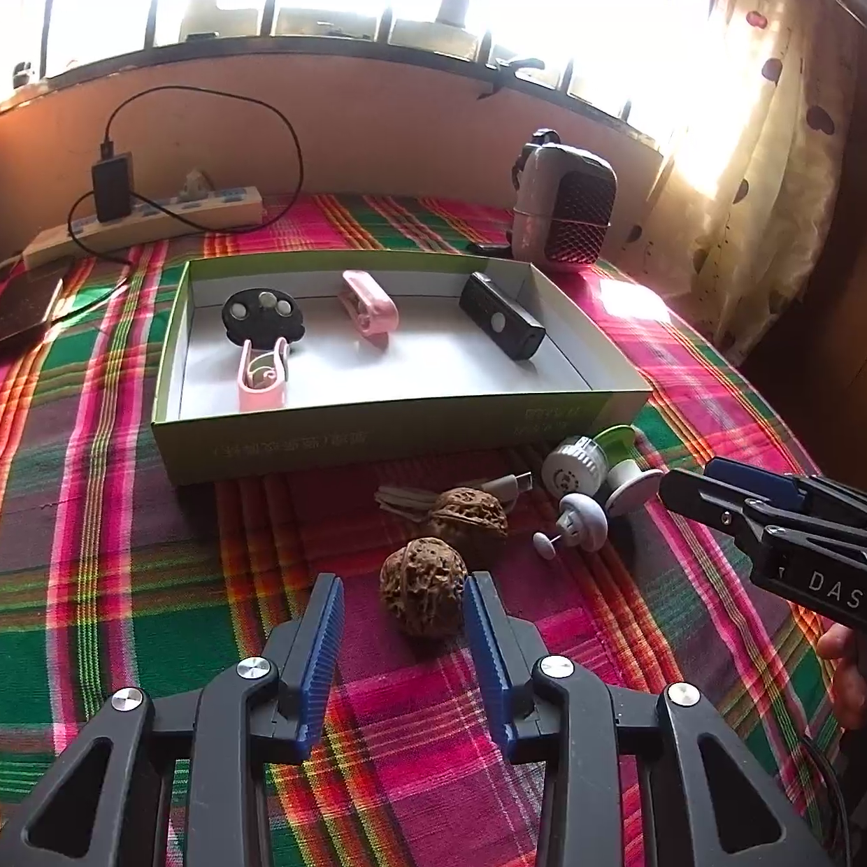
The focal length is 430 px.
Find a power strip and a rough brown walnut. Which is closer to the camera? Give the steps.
Power strip: at (225, 210), depth ≈ 33.0 cm
Rough brown walnut: at (423, 575), depth ≈ 12.7 cm
Compare the depths: 12.7 < 33.0
Closer to the camera: rough brown walnut
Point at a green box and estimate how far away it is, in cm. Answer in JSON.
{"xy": [500, 405], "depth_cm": 17.7}
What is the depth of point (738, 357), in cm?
65.9
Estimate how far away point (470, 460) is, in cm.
19.5
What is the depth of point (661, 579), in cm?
17.0
